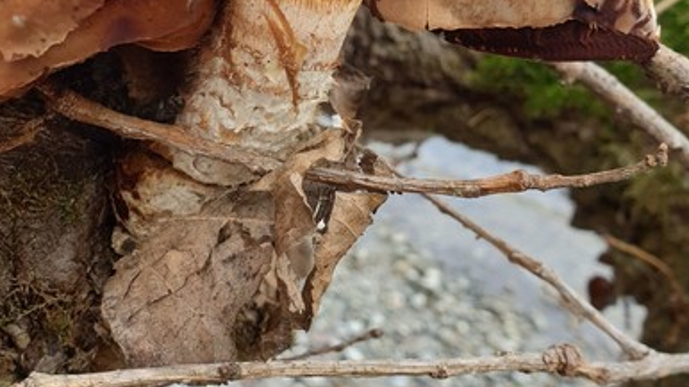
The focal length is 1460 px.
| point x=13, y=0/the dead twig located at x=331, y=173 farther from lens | the dead twig located at x=331, y=173 |
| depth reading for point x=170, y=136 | 250 millimeters |
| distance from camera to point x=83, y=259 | 273 millimeters |
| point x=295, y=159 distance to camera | 254 millimeters |
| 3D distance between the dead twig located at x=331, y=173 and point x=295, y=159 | 7 millimeters |
